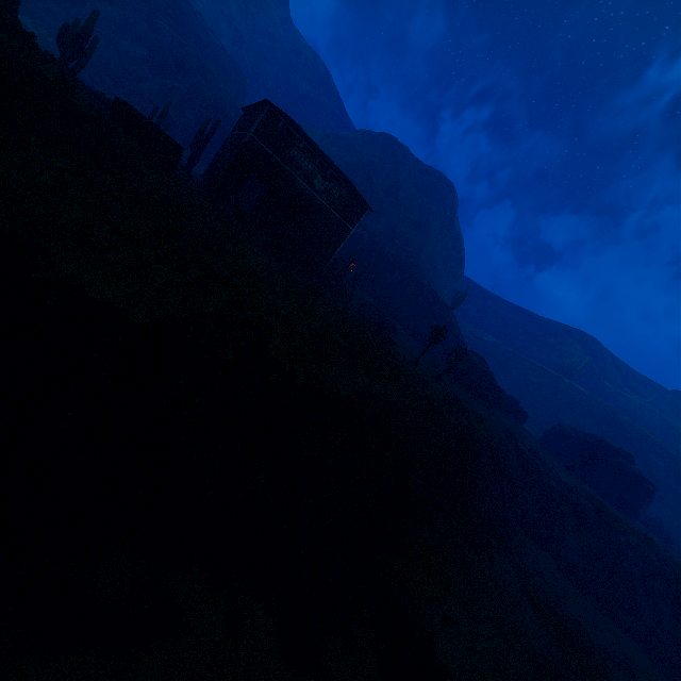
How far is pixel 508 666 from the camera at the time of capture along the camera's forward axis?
1161 centimetres

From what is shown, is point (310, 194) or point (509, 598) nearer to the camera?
point (509, 598)

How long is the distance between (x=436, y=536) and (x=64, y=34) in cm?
3409

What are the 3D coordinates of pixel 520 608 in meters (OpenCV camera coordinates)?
(8.23, 12.21, 15.54)

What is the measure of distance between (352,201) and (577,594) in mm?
31295

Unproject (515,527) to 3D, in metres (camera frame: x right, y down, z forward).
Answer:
(12.50, 13.33, 24.31)

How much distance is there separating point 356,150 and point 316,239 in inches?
1744

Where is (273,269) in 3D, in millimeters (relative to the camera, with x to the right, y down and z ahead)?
(-3479, -3702, 17812)

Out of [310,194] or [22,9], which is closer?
[310,194]

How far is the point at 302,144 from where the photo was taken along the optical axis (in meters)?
22.9

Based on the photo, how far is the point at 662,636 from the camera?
2195 centimetres

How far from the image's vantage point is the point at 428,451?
16.4 m

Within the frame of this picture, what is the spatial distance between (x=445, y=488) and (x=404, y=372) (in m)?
6.30

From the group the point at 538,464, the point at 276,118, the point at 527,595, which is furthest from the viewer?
the point at 538,464

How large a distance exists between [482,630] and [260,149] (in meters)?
27.0

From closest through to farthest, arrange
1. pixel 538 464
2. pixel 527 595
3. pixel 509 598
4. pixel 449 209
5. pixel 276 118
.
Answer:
1. pixel 509 598
2. pixel 527 595
3. pixel 276 118
4. pixel 538 464
5. pixel 449 209

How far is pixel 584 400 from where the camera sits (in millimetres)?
58438

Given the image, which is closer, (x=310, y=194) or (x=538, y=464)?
(x=310, y=194)

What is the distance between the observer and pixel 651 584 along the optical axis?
2377cm

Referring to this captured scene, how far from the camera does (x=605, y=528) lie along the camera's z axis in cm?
2645

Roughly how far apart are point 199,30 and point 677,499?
96.8 metres

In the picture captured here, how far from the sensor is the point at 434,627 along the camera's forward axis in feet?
38.1

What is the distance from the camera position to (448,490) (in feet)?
54.7
